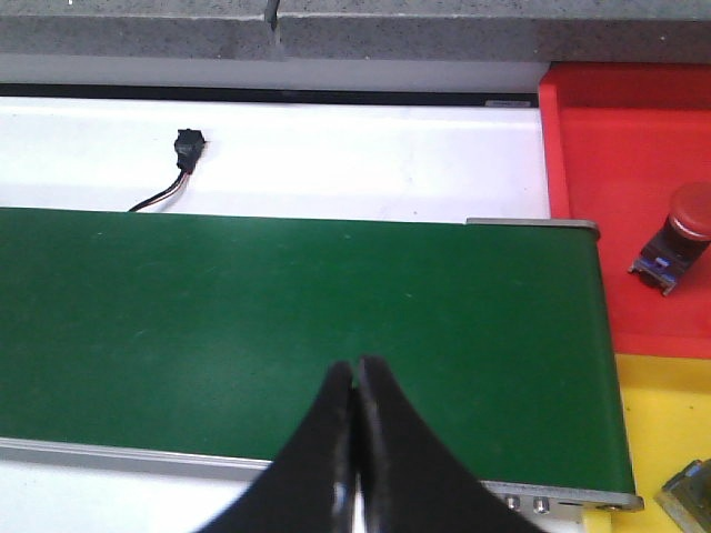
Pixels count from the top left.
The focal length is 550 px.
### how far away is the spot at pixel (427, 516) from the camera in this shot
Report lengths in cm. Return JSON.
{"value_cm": 6.3}

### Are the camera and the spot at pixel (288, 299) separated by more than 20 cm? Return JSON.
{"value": true}

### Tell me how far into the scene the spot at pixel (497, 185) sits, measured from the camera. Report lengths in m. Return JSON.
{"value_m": 0.433}

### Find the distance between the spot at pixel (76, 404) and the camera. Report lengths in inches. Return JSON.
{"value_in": 11.6}

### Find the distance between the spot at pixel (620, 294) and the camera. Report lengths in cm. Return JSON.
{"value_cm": 37.1}

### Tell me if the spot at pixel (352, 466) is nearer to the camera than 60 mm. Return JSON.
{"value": false}

